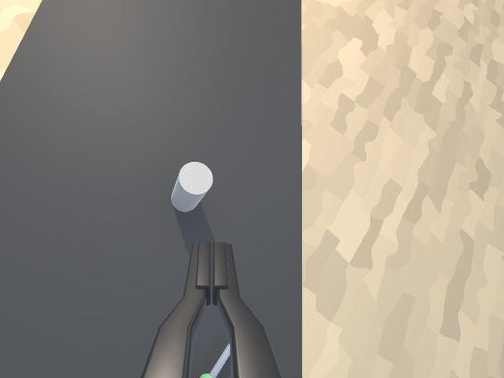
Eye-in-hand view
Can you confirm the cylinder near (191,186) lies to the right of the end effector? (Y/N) N
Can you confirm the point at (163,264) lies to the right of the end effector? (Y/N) N
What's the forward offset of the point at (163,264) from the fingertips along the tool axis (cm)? Still 3.9 centimetres.
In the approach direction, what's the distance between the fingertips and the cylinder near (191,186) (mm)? Approx. 47 millimetres.
